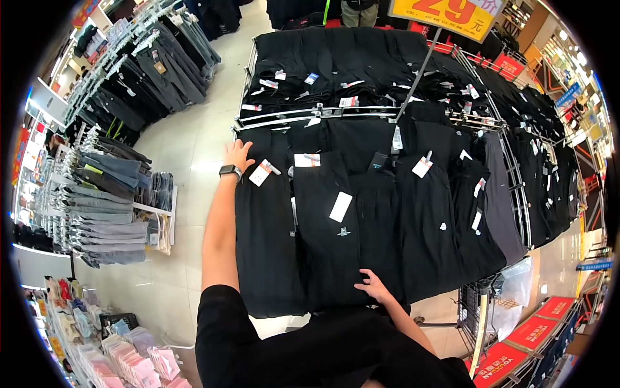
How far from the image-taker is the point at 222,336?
204 millimetres

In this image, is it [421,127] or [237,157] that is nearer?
[237,157]

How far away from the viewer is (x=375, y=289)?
57.2cm

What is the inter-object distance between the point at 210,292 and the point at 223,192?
0.824ft

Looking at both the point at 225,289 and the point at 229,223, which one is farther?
the point at 229,223

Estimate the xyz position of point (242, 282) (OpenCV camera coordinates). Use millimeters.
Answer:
(-255, 276, 608)

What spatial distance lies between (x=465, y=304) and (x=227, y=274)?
1.285 metres

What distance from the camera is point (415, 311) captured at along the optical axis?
4.863ft

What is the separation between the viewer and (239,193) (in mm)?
640

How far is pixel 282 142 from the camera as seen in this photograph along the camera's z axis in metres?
0.773

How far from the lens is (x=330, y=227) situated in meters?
0.704

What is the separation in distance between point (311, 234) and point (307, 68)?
914 millimetres

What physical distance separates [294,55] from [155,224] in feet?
6.417

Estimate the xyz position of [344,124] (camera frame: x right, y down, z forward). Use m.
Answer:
(0.104, -0.293, 0.711)

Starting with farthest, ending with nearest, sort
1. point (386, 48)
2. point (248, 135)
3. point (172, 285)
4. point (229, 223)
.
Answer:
point (172, 285) > point (386, 48) > point (248, 135) > point (229, 223)

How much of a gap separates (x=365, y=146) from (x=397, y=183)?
18.3cm

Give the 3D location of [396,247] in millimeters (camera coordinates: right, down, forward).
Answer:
(285, 166, 664)

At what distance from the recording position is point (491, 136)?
0.665 m

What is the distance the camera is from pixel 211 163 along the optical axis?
179.6 cm

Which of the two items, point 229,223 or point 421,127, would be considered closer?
point 229,223

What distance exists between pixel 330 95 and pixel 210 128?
1.715m

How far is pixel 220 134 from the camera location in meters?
1.836

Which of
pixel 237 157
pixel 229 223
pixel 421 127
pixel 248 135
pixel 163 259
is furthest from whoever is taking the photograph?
pixel 163 259
